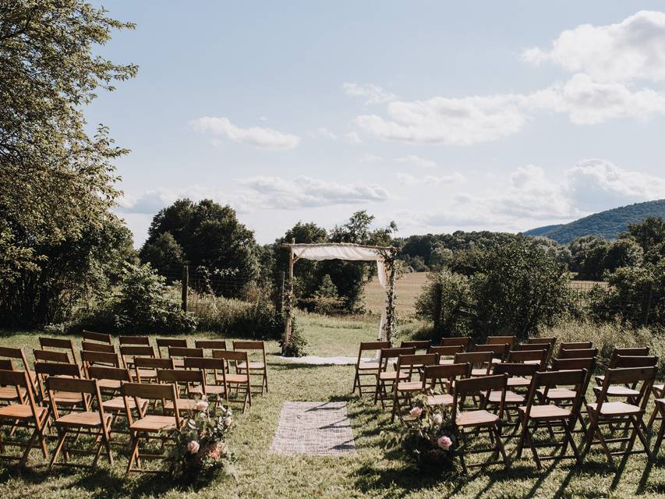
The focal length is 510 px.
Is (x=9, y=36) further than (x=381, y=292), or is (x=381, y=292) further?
(x=381, y=292)

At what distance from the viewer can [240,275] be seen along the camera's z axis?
39.5 meters

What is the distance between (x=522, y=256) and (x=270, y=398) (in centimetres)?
921

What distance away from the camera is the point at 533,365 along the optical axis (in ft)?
18.0

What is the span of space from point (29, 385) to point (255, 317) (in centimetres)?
1069

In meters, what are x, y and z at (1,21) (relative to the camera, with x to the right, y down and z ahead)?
(-6.46, -4.45, 9.89)

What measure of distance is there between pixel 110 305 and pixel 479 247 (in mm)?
13734

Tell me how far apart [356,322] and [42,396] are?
1564cm

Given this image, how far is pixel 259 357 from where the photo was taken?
40.5ft

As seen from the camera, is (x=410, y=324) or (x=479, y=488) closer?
(x=479, y=488)

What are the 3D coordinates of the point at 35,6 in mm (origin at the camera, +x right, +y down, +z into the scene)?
(-5654, -4621, 9650)

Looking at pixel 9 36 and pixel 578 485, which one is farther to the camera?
pixel 9 36

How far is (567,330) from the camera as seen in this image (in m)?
12.4

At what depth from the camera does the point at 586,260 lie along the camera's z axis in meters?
52.0

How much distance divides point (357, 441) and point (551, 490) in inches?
86.0

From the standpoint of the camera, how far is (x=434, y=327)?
16325 millimetres

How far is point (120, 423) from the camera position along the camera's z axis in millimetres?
6392

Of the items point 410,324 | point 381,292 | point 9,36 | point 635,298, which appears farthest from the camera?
point 381,292

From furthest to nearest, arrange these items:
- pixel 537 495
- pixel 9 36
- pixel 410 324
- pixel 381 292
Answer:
pixel 381 292, pixel 410 324, pixel 9 36, pixel 537 495

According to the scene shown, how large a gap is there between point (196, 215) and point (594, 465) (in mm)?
41494

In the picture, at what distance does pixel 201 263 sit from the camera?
133 ft

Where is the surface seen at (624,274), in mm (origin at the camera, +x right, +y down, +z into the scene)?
(8470, 737, 14799)

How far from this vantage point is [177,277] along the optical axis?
1721 centimetres
